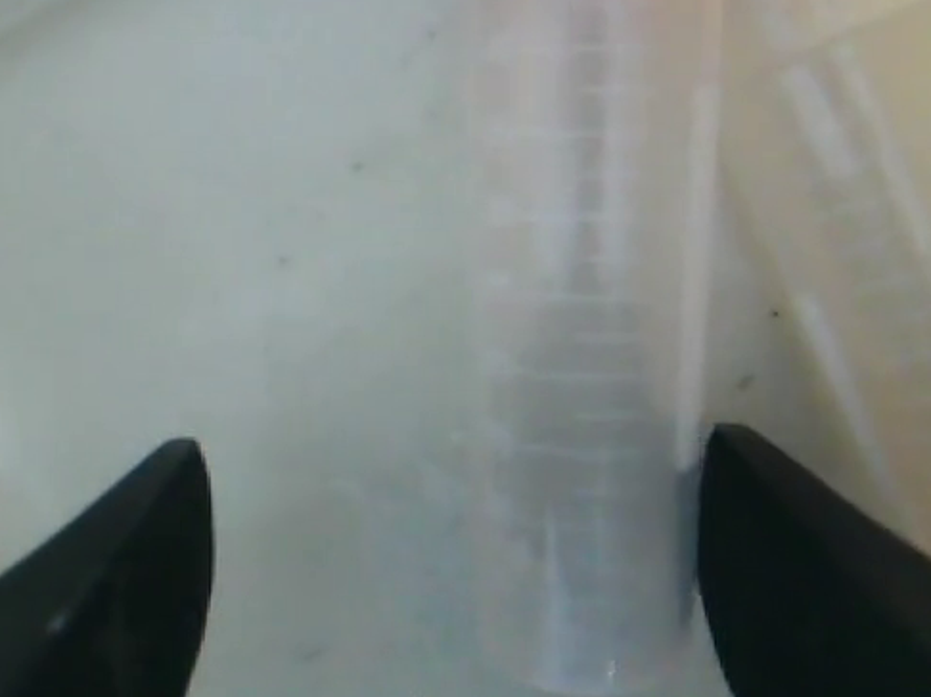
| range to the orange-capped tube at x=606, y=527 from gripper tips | 23 millimeters |
